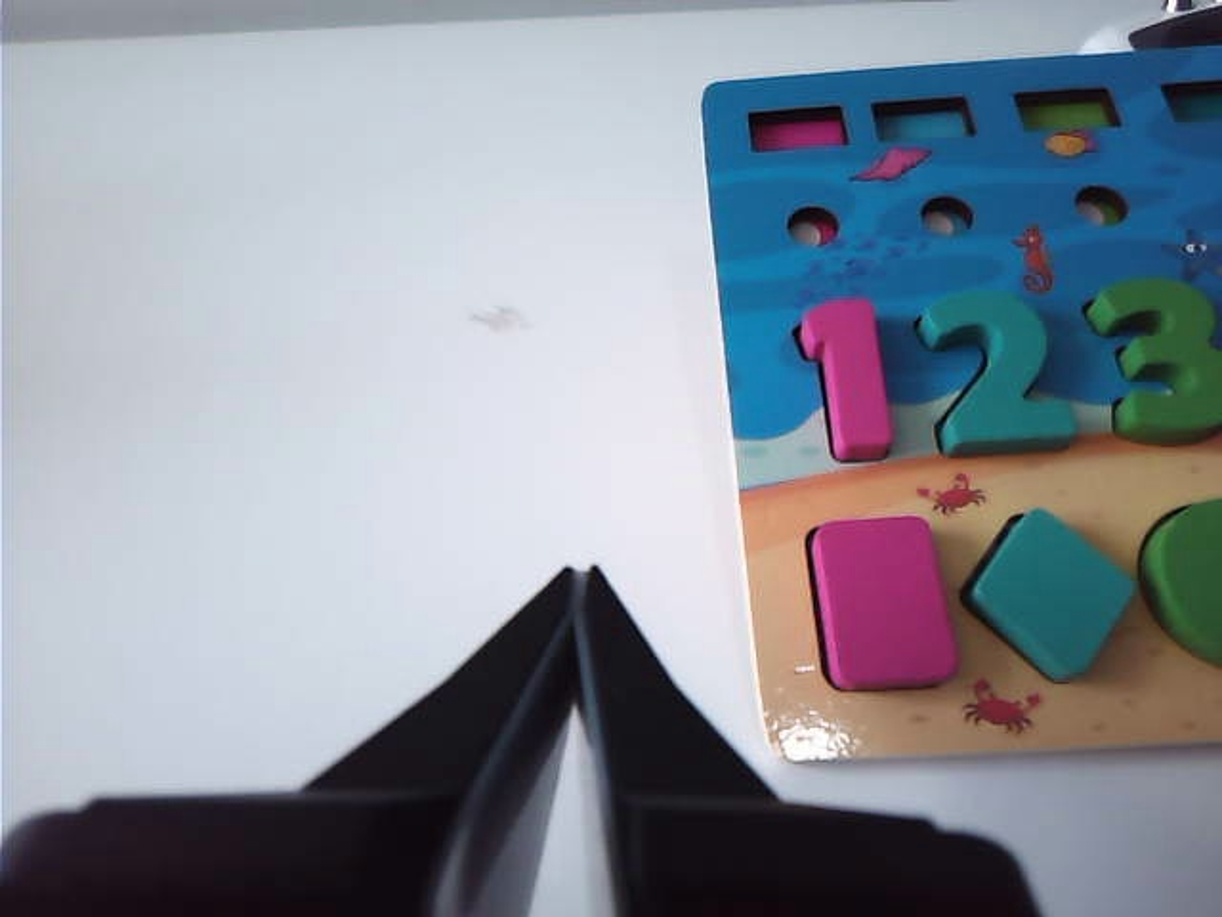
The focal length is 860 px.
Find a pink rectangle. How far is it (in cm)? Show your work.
Position in the image: (879, 602)
Edges: (867, 519), (895, 688)
Size in the image = √((895 - 867)² + (688 - 519)²) = 171 px
Real size ≈ 3.5 cm
Distance from the camera = focal length · real size / size in the image = 860 · 3.5 / 171 = 17.6 cm
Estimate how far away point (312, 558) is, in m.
0.230
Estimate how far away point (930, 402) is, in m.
0.201
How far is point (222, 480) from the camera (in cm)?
25.3
